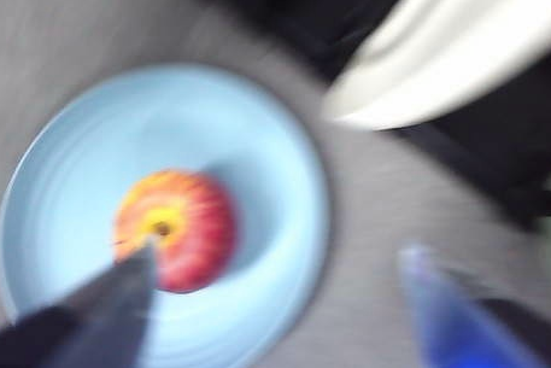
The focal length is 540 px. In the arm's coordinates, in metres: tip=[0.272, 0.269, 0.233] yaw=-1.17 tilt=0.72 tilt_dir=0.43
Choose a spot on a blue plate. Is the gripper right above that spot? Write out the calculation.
Blue plate: pixel (186, 116)
Where the gripper would land: (289, 312)
Error right in the picture ≈ -0.072 m
Error up in the picture ≈ 0.127 m
Picture right, in the arm's axes = (cos(yaw), sin(yaw)) = (cos(-1.17), sin(-1.17)) = (0.390, -0.921)
Picture up, in the arm's axes = (-sin(yaw), cos(yaw)) = (0.921, 0.390)
Move = error right * picture right + error up * picture up = -0.072 * (0.390, -0.921) + 0.127 * (0.921, 0.390) = (0.089, 0.116) m
Target = tip + move = (0.272, 0.269) + (0.089, 0.116) = (0.361, 0.385) m
Distance to move = sqrt(0.089^2 + 0.116^2) = 0.146 m
Lined up (within 0.02 m)? 0.146 >= 0.02, so no
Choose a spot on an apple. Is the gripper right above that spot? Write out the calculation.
Apple: pixel (181, 206)
Where the gripper would land: (289, 312)
Error right in the picture ≈ -0.057 m
Error up in the picture ≈ 0.048 m
Picture right, in the arm's axes = (cos(yaw), sin(yaw)) = (cos(-1.17), sin(-1.17)) = (0.390, -0.921)
Picture up, in the arm's axes = (-sin(yaw), cos(yaw)) = (0.921, 0.390)
Move = error right * picture right + error up * picture up = -0.057 * (0.390, -0.921) + 0.048 * (0.921, 0.390) = (0.022, 0.071) m
Target = tip + move = (0.272, 0.269) + (0.022, 0.071) = (0.294, 0.340) m
Distance to move = sqrt(0.022^2 + 0.071^2) = 0.074 m
Lined up (within 0.02 m)? 0.074 >= 0.02, so no
